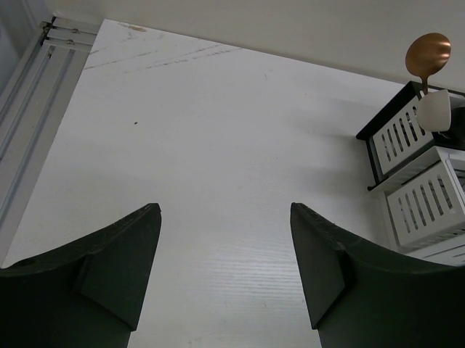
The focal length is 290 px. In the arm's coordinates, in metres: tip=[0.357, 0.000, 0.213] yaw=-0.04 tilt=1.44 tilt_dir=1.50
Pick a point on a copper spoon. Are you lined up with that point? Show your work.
Copper spoon: at (429, 54)
Spot straight below the gripper: (189, 284)
Offset right in the picture ≈ 0.257 m
Offset up in the picture ≈ 0.247 m
Picture right, in the arm's axes = (cos(yaw), sin(yaw)) = (cos(-0.04), sin(-0.04)) = (0.999, -0.040)
Picture up, in the arm's axes = (-sin(yaw), cos(yaw)) = (0.040, 0.999)
Move = offset right × picture right + offset up × picture up = 0.257 × (0.999, -0.040) + 0.247 × (0.040, 0.999) = (0.267, 0.236) m
Goal = tip + move = (0.357, 0.000) + (0.267, 0.236) = (0.624, 0.236) m
Distance to move = √(0.267² + 0.236²) = 0.356 m
Lined up (within 0.02 m)? 0.356 ≥ 0.02, so no
